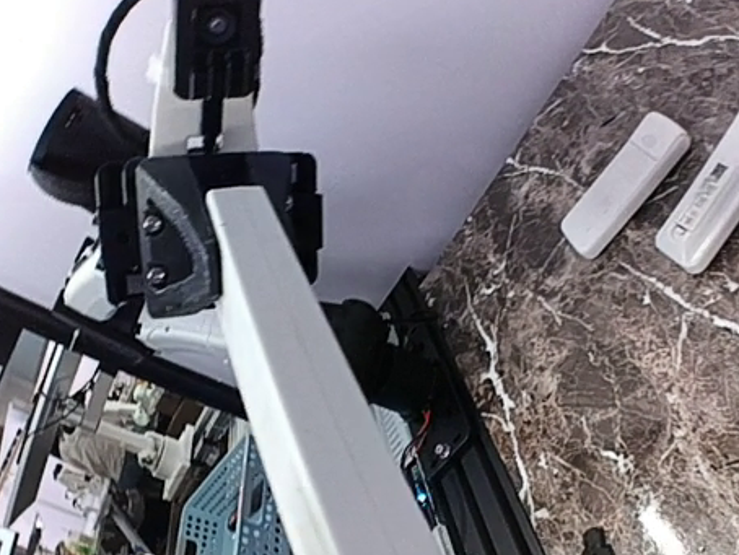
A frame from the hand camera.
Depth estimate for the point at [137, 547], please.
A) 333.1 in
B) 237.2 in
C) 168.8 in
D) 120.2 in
D
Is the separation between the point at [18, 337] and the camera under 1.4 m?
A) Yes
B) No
A
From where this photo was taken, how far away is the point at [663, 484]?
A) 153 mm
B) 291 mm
B
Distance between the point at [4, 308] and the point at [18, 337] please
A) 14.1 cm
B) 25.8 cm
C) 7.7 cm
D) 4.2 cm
A
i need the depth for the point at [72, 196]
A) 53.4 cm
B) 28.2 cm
B
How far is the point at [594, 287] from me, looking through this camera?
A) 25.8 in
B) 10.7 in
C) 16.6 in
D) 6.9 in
C
